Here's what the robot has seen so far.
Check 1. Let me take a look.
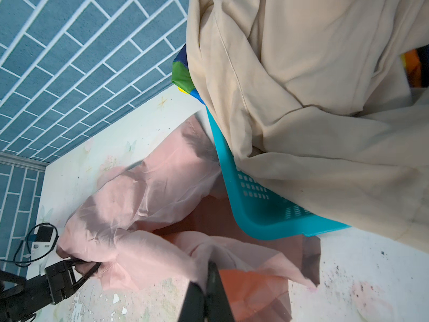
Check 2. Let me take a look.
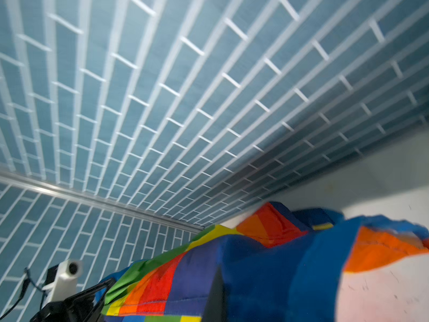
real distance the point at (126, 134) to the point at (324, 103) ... 18 inches.
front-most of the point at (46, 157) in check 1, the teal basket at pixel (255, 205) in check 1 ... The teal basket at pixel (255, 205) in check 1.
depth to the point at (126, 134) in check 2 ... 19 inches.
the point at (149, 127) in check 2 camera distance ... 18 inches.
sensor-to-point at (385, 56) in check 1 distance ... 7 inches.
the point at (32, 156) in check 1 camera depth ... 27 inches.
